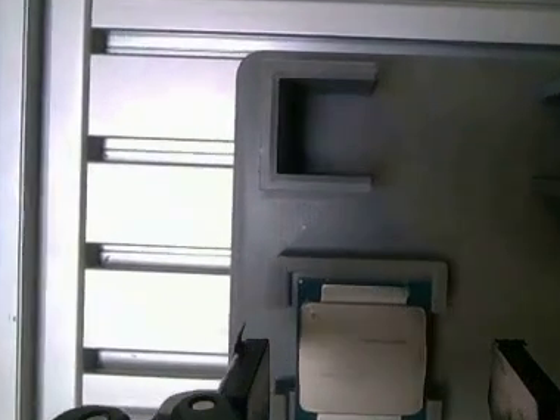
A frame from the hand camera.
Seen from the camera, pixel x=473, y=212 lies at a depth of 20.2 centimeters.
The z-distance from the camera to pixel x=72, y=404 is 23.0 centimeters.
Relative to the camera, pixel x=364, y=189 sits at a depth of 16.7 centimeters.
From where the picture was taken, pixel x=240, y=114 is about 20.9 centimeters away.
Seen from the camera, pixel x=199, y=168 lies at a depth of 21.7 centimeters.
